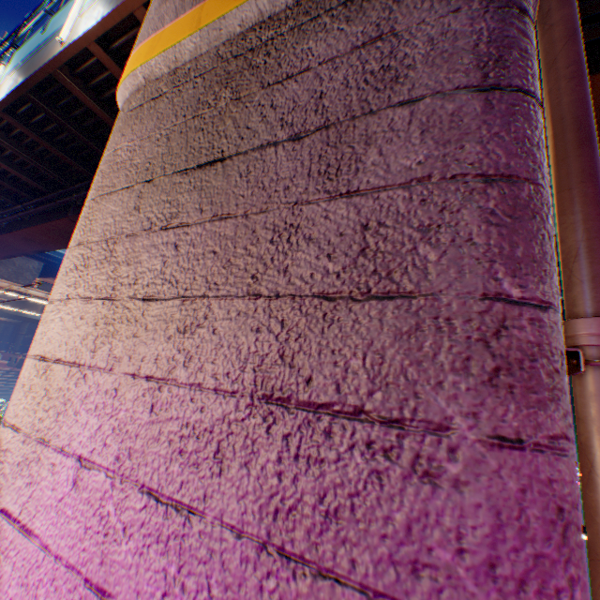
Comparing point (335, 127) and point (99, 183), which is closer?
point (335, 127)

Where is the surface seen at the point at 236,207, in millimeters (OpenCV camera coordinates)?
(-307, -448, 1456)

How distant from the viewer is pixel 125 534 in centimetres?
117

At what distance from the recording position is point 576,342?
137cm

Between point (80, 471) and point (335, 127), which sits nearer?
point (335, 127)

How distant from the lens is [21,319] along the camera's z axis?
52.9m

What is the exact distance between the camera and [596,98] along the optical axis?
5.13 m

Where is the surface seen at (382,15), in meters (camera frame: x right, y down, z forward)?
(0.38, -1.32, 1.39)

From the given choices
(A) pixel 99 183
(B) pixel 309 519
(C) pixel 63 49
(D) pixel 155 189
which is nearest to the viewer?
(B) pixel 309 519

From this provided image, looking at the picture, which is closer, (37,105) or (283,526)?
(283,526)

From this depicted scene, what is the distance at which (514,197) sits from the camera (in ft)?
3.14

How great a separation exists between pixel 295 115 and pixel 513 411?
1483 mm

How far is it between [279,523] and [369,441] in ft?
1.26

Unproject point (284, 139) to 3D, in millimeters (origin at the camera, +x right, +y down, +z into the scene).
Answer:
(-75, -775, 1445)

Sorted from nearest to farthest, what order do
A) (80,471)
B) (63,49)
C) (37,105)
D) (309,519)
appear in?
(309,519), (80,471), (63,49), (37,105)

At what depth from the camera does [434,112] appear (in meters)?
1.11

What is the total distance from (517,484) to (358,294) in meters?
0.65

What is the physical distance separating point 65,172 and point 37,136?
7.41 feet

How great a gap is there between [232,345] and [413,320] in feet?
2.28

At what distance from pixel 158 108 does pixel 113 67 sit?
7648 millimetres

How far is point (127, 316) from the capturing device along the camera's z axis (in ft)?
5.25

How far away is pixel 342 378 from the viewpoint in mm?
964

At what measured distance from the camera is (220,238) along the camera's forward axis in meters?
1.44
